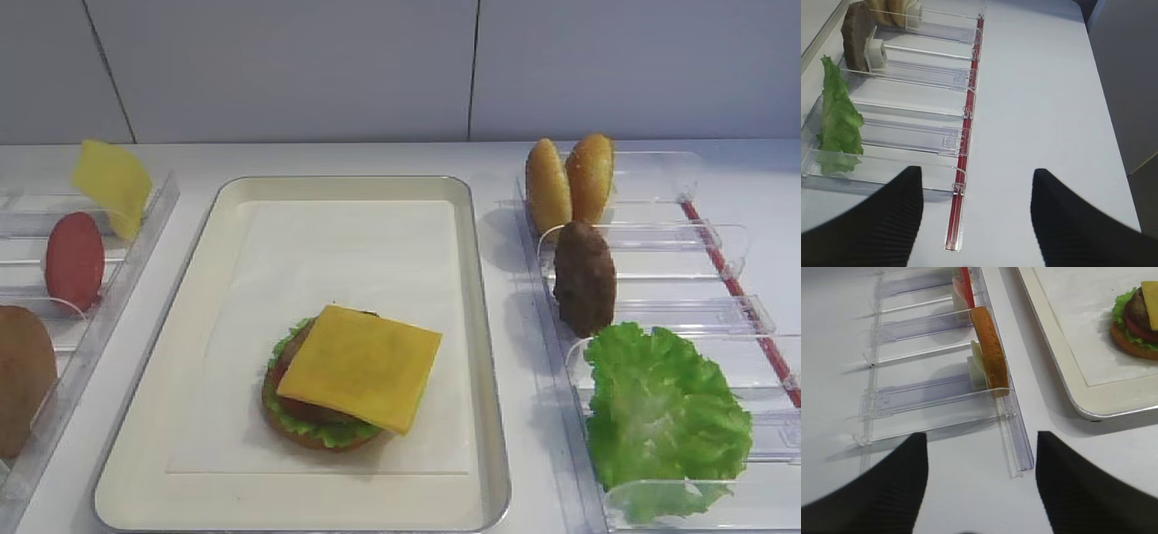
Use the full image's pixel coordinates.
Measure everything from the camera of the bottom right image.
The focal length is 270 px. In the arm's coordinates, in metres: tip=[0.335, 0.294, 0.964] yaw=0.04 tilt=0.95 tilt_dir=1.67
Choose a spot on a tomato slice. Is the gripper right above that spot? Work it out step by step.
Tomato slice: at (1137, 327)
Where the gripper would land: (996, 511)
Gap right in the image ≈ 0.173 m
Gap up in the image ≈ 0.188 m
Image right, in the arm's axes = (cos(yaw), sin(yaw)) = (cos(0.04), sin(0.04)) = (0.999, 0.040)
Image up, in the arm's axes = (-sin(yaw), cos(yaw)) = (-0.040, 0.999)
Move = gap right × image right + gap up × image up = 0.173 × (0.999, 0.040) + 0.188 × (-0.040, 0.999) = (0.165, 0.195) m
Goal = tip + move = (0.335, 0.294) + (0.165, 0.195) = (0.500, 0.489) m
Length of the move = √(0.165² + 0.195²) = 0.255 m
Lined up (within 0.02 m)? 0.255 ≥ 0.02, so no
